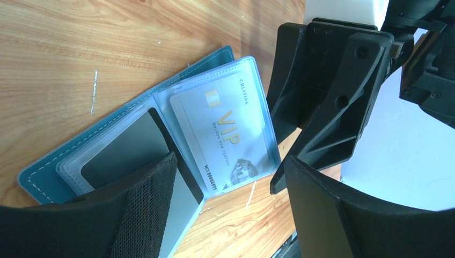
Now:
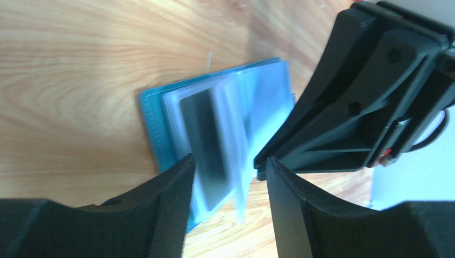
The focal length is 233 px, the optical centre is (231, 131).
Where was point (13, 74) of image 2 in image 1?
out of view
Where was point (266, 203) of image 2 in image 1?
[219, 230]
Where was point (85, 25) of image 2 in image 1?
out of view
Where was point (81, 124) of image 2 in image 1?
out of view
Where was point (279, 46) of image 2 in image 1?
[213, 41]
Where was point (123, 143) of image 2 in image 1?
out of view
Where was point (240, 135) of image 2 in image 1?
hidden
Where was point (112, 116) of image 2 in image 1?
out of view
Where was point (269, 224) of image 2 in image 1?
[225, 250]
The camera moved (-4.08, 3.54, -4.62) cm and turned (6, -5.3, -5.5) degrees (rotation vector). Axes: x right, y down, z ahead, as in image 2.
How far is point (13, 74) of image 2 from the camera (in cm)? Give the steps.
In image 1: out of view, so can't triangulate
Depth by eye: about 9.5 cm
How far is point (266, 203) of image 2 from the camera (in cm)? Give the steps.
In image 1: (219, 230)
Lens distortion: small
Without the rotation = (219, 230) rotated by (-6, 5.3, 5.5) degrees = (229, 259)
Parallax in y = 259 - 203 = 56 px
Pixels from centre = 259 - 131 = 128 px
Depth = (focal length * move down - pixels from centre * move ahead) / parallax = (233 * 3.54 - 128 * (-4.62)) / 56 = (824.82 - (-591.36)) / 56 = 1416.18 / 56 = 25.3 cm
